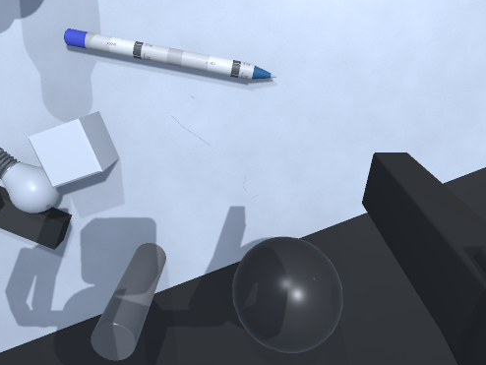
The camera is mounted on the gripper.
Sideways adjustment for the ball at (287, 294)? Right by 5.0 cm.
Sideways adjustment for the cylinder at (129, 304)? Left by 4.0 cm.
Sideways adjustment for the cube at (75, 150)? Left by 7.6 cm.
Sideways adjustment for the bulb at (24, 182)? Left by 11.5 cm.
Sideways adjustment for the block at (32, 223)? Left by 12.2 cm.
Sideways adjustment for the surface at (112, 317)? Left by 4.7 cm.
